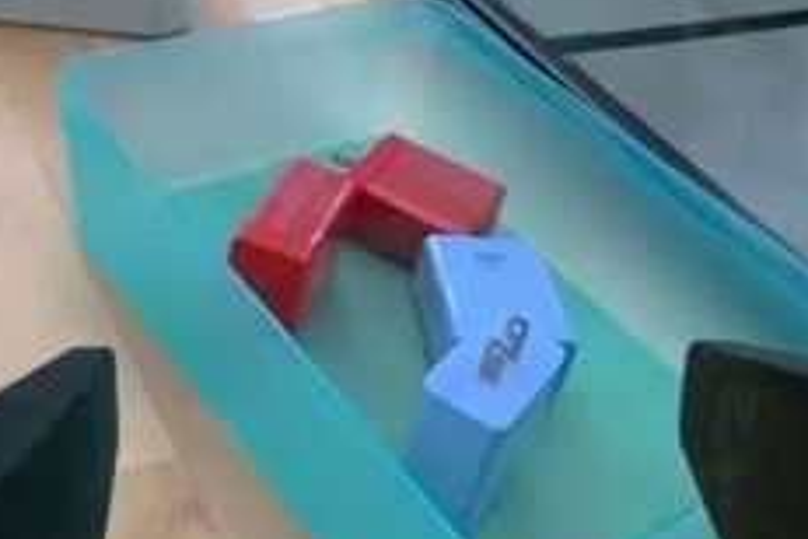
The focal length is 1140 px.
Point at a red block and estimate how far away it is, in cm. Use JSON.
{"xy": [292, 232], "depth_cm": 38.4}
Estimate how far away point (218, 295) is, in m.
0.347
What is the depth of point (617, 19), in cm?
262.1
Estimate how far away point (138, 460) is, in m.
0.357
